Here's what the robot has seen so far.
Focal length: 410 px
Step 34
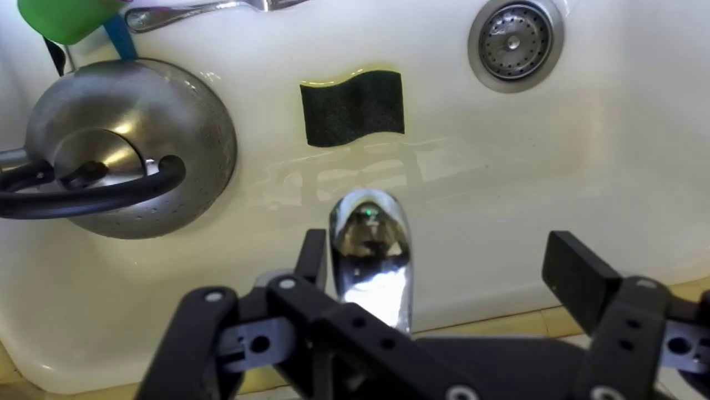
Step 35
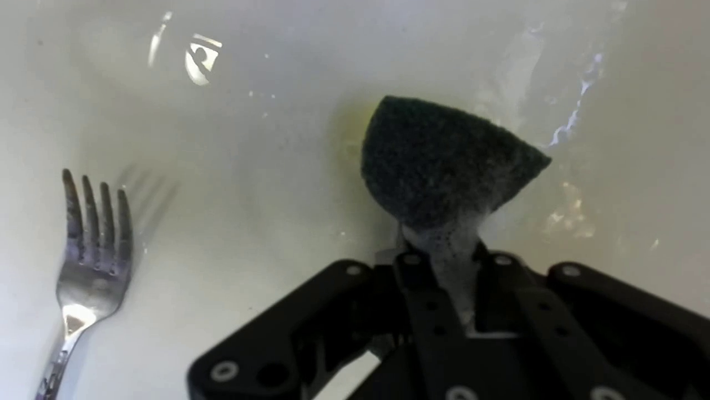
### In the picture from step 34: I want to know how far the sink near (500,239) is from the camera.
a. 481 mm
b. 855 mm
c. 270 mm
a

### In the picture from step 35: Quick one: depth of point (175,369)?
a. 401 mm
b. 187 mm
b

